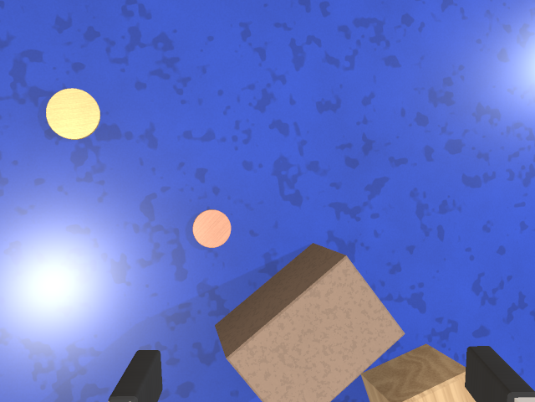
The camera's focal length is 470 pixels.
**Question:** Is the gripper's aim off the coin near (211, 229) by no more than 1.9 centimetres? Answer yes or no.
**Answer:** No.

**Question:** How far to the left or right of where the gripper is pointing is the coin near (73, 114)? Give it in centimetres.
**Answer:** left by 10.1

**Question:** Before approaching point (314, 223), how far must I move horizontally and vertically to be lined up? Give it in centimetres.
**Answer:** right by 1.2 and up by 1.3

